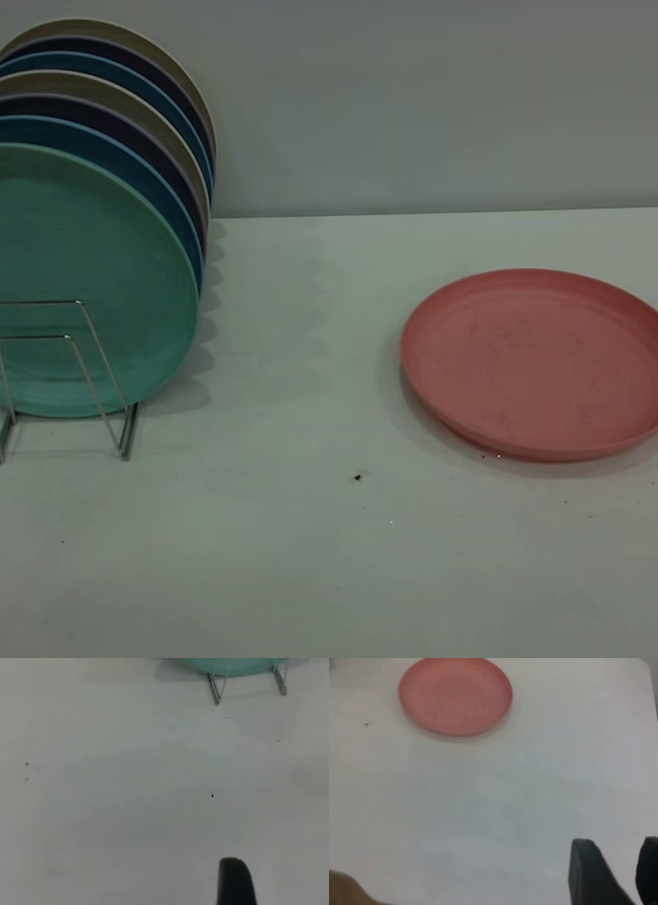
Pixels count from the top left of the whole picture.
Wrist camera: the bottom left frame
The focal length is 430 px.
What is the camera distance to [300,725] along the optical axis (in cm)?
51.1

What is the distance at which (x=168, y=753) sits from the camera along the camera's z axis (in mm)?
499

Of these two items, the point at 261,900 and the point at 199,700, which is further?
the point at 199,700

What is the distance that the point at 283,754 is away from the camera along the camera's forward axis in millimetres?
492

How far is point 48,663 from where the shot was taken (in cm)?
57.2

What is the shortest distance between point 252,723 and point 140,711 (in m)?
0.137

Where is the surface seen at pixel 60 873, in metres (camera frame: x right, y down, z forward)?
(-0.106, 0.094, 0.436)

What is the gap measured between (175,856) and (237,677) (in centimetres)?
25.2

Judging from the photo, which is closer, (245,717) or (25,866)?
(25,866)

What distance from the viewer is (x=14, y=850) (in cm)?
44.9

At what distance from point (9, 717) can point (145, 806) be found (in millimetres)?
210

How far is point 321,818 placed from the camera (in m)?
0.453

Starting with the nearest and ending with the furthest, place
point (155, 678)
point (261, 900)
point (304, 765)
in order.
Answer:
point (261, 900), point (304, 765), point (155, 678)

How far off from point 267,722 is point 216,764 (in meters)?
0.086

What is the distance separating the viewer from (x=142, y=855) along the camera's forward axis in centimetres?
44.1

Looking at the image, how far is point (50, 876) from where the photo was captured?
0.435 m

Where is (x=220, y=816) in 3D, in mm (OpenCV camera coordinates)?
(60, 38, 458)

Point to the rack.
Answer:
(280, 682)
